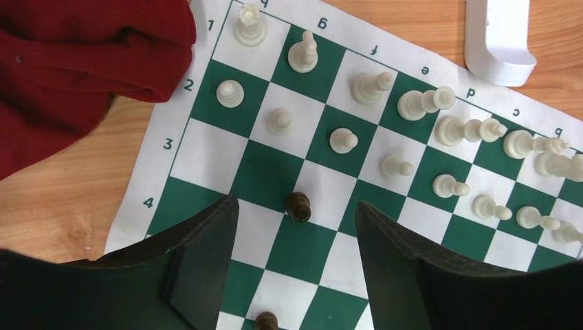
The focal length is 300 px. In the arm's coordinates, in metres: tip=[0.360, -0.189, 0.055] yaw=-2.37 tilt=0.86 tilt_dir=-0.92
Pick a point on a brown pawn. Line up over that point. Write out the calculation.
Brown pawn: at (298, 210)
Spot straight below the gripper: (288, 196)
Gap right in the picture ≈ 0.005 m
Gap up in the picture ≈ -0.006 m
Picture right, in the arm's axes = (cos(yaw), sin(yaw)) = (cos(-2.37), sin(-2.37)) = (-0.717, -0.697)
Picture up, in the arm's axes = (-sin(yaw), cos(yaw)) = (0.697, -0.717)
Move = gap right × picture right + gap up × picture up = 0.005 × (-0.717, -0.697) + (-0.006) × (0.697, -0.717) = (-0.008, 0.001) m
Target = tip + move = (0.360, -0.189) + (-0.008, 0.001) = (0.352, -0.188) m
Distance to move = √((-0.008)² + 0.001²) = 0.008 m
Already lined up (within 0.02 m)? 0.008 < 0.02, so yes
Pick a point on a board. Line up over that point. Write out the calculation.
Board: at (211, 156)
Spot straight below the gripper: (288, 196)
Gap right in the picture ≈ -0.047 m
Gap up in the picture ≈ 0.023 m
Picture right, in the arm's axes = (cos(yaw), sin(yaw)) = (cos(-2.37), sin(-2.37)) = (-0.717, -0.697)
Picture up, in the arm's axes = (-sin(yaw), cos(yaw)) = (0.697, -0.717)
Move = gap right × picture right + gap up × picture up = -0.047 × (-0.717, -0.697) + 0.023 × (0.697, -0.717) = (0.050, 0.016) m
Target = tip + move = (0.360, -0.189) + (0.050, 0.016) = (0.410, -0.173) m
Distance to move = √(0.050² + 0.016²) = 0.052 m
Already lined up (within 0.02 m)? 0.052 ≥ 0.02, so no
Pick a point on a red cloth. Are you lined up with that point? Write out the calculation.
Red cloth: at (88, 49)
Spot straight below the gripper: (288, 196)
Gap right in the picture ≈ -0.091 m
Gap up in the picture ≈ 0.067 m
Picture right, in the arm's axes = (cos(yaw), sin(yaw)) = (cos(-2.37), sin(-2.37)) = (-0.717, -0.697)
Picture up, in the arm's axes = (-sin(yaw), cos(yaw)) = (0.697, -0.717)
Move = gap right × picture right + gap up × picture up = -0.091 × (-0.717, -0.697) + 0.067 × (0.697, -0.717) = (0.112, 0.015) m
Target = tip + move = (0.360, -0.189) + (0.112, 0.015) = (0.472, -0.174) m
Distance to move = √(0.112² + 0.015²) = 0.113 m
Lined up (within 0.02 m)? 0.113 ≥ 0.02, so no
